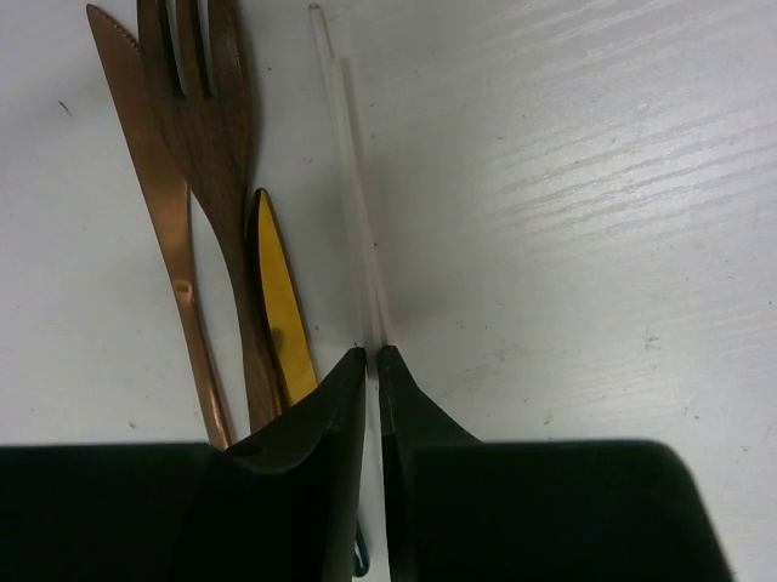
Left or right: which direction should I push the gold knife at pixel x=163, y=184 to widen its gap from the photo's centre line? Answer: left
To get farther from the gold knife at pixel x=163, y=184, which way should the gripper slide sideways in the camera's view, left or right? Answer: right
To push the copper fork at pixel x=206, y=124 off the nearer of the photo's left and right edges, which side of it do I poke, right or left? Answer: right
